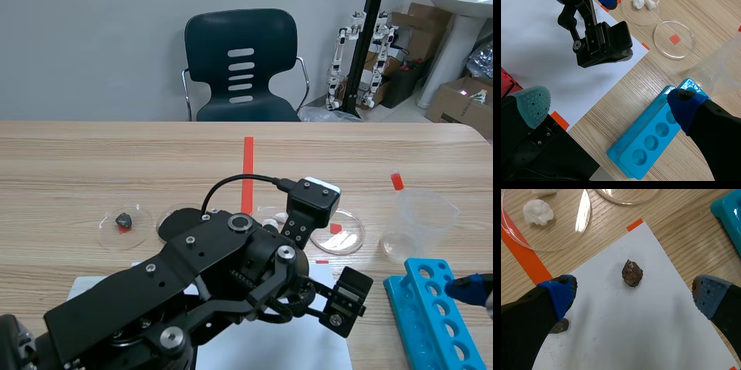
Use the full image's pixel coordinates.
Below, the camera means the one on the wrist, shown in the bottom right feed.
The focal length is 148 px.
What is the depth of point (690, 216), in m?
0.165
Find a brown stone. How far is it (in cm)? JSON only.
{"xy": [632, 273], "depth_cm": 14.3}
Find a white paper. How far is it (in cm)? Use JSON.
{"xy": [625, 332], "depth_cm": 16.6}
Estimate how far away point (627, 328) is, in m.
0.166
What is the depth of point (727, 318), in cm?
7.8
